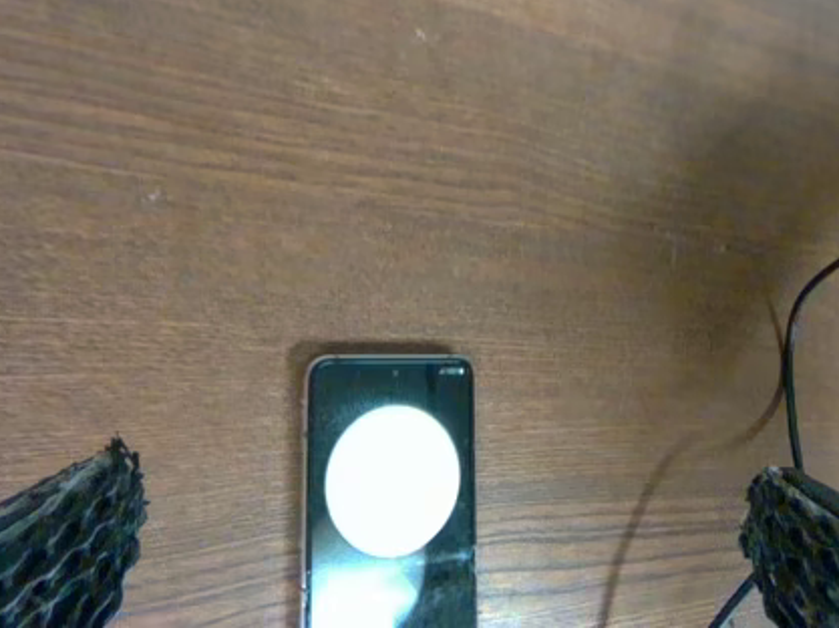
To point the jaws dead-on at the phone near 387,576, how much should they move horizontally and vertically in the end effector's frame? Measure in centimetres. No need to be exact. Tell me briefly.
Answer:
Move 3 centimeters to the left and 14 centimeters down.
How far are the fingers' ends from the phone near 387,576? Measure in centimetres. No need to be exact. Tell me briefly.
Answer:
approx 18 centimeters
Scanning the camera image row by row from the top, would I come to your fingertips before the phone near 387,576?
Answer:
Yes.
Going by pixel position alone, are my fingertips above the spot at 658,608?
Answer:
Yes.
